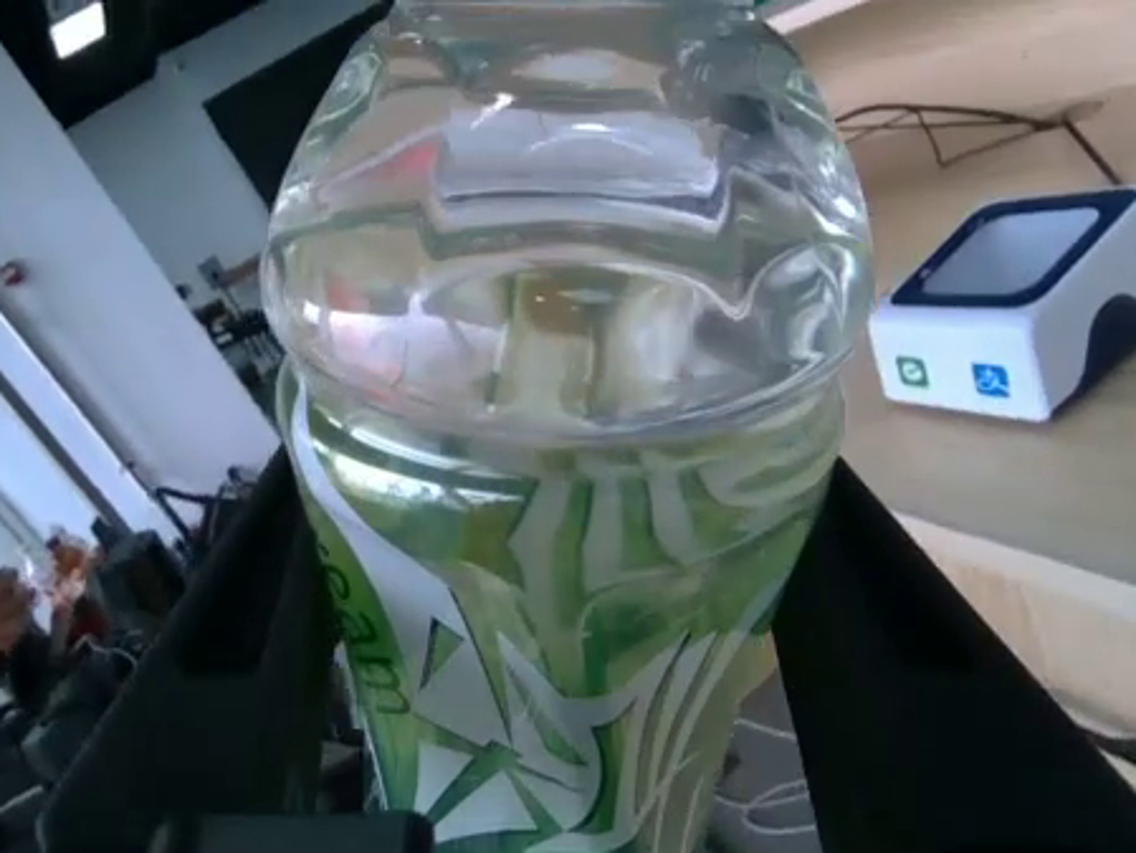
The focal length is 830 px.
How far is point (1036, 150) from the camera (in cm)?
65.4
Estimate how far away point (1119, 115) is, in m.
0.62
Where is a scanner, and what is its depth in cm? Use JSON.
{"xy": [1010, 302], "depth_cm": 38.0}
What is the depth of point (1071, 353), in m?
0.38
